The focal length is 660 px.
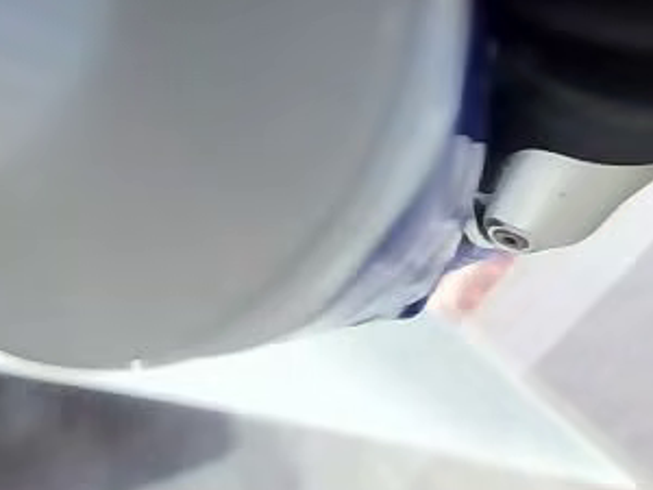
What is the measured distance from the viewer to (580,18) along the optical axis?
81mm

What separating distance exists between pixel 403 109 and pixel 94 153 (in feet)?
0.09

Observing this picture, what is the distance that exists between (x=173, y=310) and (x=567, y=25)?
0.192 feet

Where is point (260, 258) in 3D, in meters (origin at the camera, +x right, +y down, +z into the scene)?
(-0.006, 0.001, 0.057)

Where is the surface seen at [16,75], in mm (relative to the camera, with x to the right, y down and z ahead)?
(-24, -13, 47)

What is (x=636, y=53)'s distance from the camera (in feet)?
0.28

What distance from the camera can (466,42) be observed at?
61 millimetres

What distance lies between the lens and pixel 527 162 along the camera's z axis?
11.7 cm

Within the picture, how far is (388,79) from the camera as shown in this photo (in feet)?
0.18

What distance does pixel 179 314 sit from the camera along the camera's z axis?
60 millimetres

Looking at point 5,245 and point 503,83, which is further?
point 503,83

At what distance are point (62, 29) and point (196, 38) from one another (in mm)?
10

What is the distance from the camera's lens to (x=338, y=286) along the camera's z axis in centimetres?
6.4

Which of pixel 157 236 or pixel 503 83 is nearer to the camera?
pixel 157 236

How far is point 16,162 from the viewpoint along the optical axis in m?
0.05

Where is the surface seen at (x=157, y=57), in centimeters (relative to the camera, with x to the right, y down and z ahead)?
(-1.3, -1.5, 5.0)

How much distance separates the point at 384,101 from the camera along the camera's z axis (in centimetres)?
5.5
